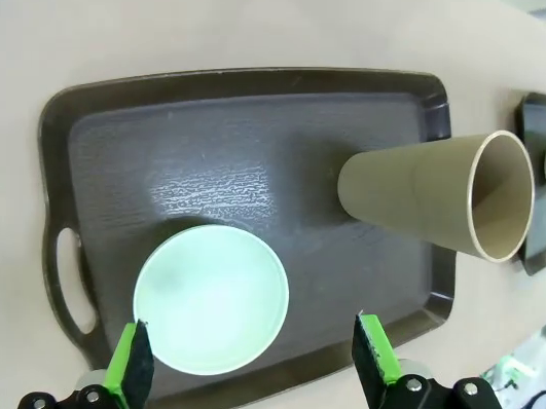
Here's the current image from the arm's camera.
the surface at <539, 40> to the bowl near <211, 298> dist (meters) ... 0.686
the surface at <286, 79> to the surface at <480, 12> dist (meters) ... 0.360
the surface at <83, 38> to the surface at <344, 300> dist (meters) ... 0.344
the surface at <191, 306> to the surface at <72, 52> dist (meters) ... 0.230
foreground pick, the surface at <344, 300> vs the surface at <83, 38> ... surface at <83, 38>
